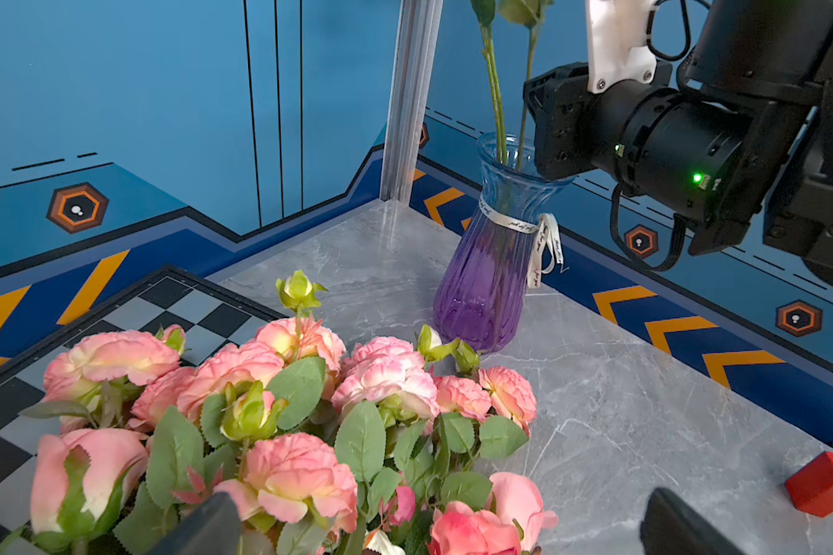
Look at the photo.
<question>Scanning the photo from top to bottom, do you reach the pale pink bloom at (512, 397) before the vase?</question>
<answer>no</answer>
<question>Turn the image upside down: which of the vase or the pale pink bloom would now appear higher?</question>
<answer>the pale pink bloom</answer>
